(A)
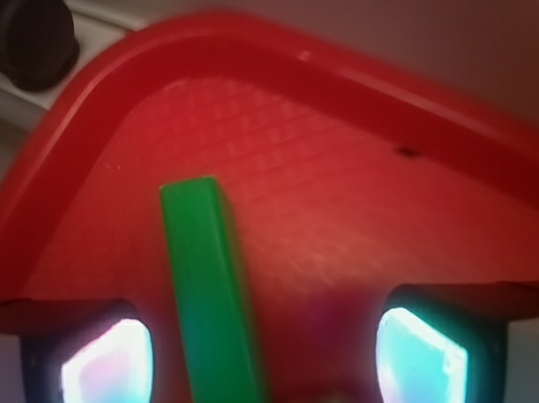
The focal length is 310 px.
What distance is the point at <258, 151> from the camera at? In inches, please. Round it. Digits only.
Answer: 5
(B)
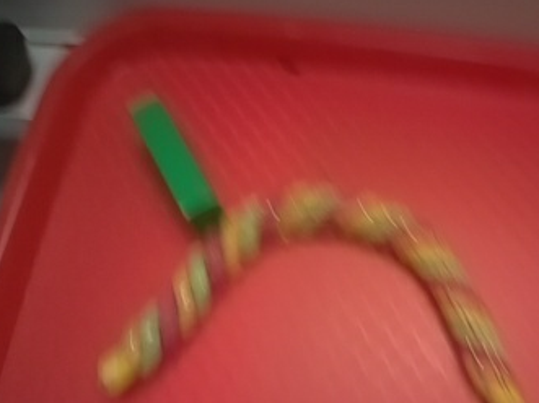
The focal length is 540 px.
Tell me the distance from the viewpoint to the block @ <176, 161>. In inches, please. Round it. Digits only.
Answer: 11
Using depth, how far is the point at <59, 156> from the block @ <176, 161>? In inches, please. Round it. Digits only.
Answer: 3
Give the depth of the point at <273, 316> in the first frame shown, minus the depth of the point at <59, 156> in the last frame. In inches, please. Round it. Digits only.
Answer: -7
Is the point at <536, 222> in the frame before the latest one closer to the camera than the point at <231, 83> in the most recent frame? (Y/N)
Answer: Y
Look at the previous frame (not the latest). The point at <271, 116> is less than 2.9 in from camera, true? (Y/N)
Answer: N
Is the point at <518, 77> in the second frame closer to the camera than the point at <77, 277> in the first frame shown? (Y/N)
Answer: N
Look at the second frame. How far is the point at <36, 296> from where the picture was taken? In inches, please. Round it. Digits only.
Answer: 11
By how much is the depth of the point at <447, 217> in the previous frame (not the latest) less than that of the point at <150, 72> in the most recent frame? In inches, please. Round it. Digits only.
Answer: 8
